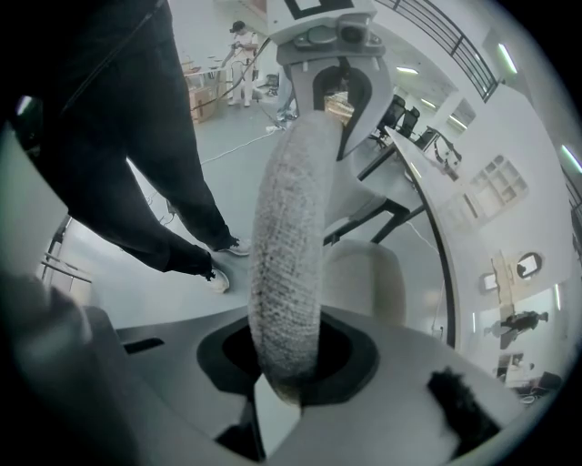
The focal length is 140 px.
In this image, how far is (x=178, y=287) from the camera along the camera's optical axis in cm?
71.1

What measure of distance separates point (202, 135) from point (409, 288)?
3119 mm

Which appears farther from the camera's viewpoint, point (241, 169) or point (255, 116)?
point (255, 116)

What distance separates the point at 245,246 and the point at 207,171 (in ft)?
3.007

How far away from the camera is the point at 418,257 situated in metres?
1.280

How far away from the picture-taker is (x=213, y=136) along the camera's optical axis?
1461mm

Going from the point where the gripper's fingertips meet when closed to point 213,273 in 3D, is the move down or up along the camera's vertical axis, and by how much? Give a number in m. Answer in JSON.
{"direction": "down", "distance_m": 0.192}

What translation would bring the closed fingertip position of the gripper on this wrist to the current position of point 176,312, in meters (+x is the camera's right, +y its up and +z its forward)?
(-0.736, -0.455, 0.533)

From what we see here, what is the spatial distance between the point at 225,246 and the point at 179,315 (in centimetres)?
55.5

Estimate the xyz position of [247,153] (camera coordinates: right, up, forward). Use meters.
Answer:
(-0.516, 0.915, 1.385)

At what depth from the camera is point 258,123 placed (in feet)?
5.923

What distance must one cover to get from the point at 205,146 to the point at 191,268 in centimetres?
157.5

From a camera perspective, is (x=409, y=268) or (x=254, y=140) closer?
(x=409, y=268)

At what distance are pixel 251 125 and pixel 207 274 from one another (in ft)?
7.148

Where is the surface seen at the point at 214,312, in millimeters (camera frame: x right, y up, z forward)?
(-495, -498, 716)

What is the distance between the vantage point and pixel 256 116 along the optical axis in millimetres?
1949

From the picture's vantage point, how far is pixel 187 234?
884 mm

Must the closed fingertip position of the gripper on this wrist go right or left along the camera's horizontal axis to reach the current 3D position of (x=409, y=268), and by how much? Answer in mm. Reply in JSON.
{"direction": "right", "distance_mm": 1259}

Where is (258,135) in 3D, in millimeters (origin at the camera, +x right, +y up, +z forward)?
(-472, 1356, 1614)

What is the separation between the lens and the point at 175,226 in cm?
87.7

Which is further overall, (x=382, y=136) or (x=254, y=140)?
(x=382, y=136)

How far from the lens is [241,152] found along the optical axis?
54.05 inches

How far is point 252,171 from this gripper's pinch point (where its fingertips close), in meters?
1.400

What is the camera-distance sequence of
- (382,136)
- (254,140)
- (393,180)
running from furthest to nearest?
(382,136) → (393,180) → (254,140)

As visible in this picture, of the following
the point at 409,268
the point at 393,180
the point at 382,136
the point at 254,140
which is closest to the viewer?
the point at 409,268

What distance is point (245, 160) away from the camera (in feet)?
4.338

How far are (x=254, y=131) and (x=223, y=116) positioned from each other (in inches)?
36.31
